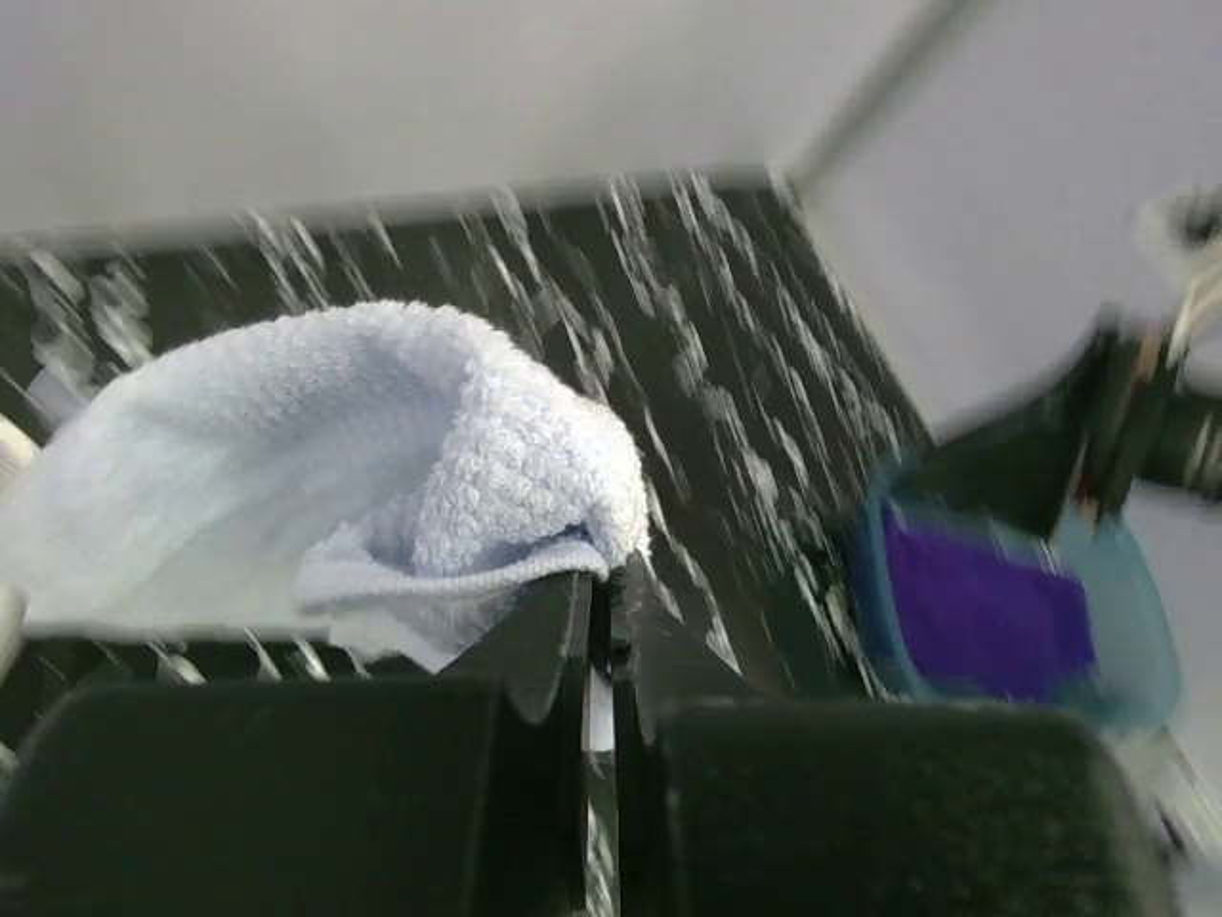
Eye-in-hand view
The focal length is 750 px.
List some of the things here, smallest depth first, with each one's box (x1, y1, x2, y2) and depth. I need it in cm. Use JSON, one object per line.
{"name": "light blue basket", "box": [848, 470, 1182, 734], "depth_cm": 73.0}
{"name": "purple cloth", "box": [884, 512, 1096, 701], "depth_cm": 73.2}

